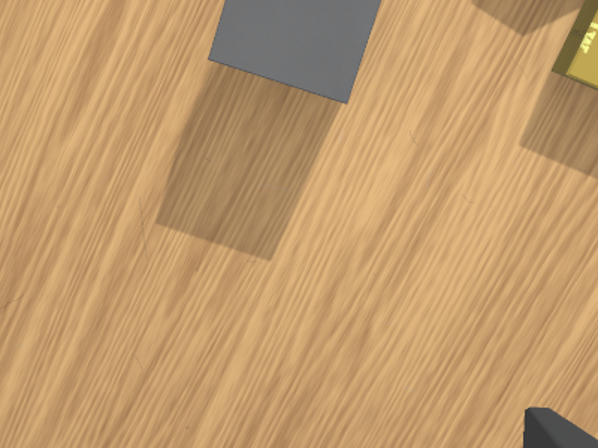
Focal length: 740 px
Measured left/right from the fingertips, pixel (162, 442) sits 5 cm to the left.
In this image, the depth of the block at (295, 27) is roughly 23 cm.
Along the tool axis, pixel (162, 442) sits beyond the tool tip by 17 cm.
In tool coordinates, the vertical delta from the gripper's pointing axis to the block at (295, 27) is 6 cm up.
The up/down move of the end effector in its own frame that lines it up with pixel (162, 442) is 11 cm down.
